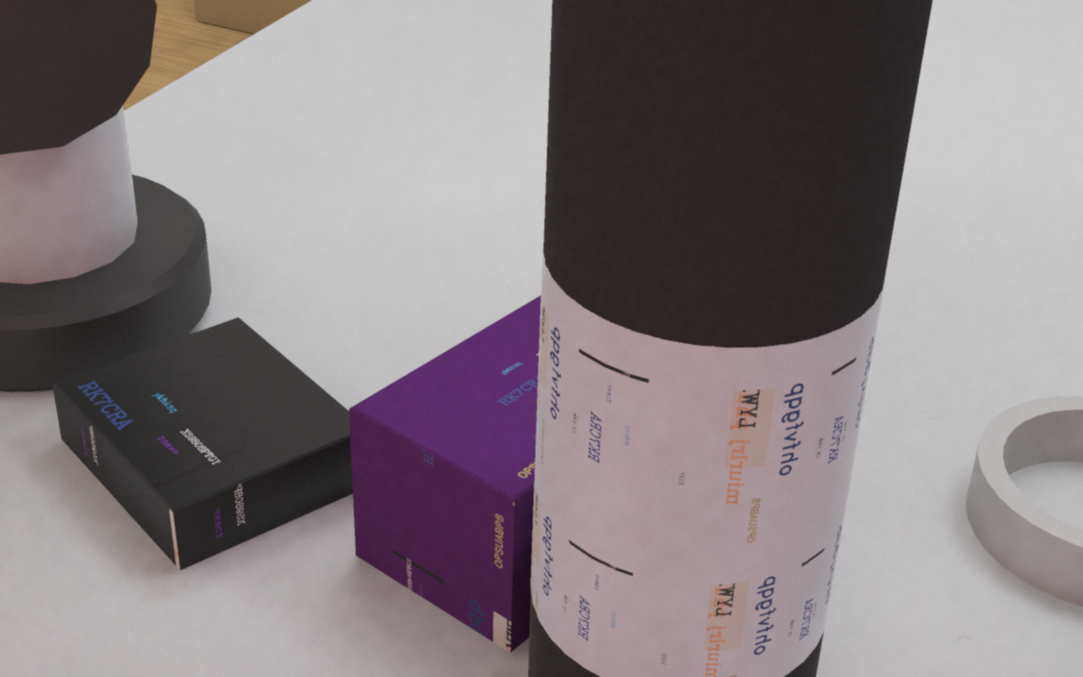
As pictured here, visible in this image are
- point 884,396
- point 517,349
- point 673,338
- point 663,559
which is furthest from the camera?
point 884,396

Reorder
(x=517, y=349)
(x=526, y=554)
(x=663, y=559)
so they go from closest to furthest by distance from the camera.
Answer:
(x=663, y=559)
(x=526, y=554)
(x=517, y=349)

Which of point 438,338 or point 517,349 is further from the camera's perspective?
point 438,338

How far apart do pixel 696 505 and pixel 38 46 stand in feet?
0.99

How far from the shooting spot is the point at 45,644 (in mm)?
499

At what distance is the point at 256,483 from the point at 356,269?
0.18 metres

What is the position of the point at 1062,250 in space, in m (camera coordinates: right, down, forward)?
(0.243, -0.041, 0.735)

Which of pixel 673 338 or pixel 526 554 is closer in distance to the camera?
pixel 673 338

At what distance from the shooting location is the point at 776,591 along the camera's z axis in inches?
16.48

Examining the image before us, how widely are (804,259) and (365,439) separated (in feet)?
0.63

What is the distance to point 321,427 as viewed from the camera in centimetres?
55.5

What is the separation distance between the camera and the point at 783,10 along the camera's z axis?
328 millimetres

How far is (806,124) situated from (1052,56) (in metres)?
0.65

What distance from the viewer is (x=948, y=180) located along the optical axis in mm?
792

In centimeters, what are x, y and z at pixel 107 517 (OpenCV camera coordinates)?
(-15.2, 6.3, 55.2)

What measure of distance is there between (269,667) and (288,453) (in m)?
0.08

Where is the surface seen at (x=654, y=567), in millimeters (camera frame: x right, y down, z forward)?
(29, 60, 410)

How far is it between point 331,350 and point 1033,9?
1.875 ft

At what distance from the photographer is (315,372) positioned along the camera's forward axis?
2.071 ft

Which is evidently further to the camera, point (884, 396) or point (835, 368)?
point (884, 396)

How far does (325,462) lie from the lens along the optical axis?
1.804 feet

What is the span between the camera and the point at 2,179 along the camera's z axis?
590 millimetres

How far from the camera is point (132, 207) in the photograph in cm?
64.4
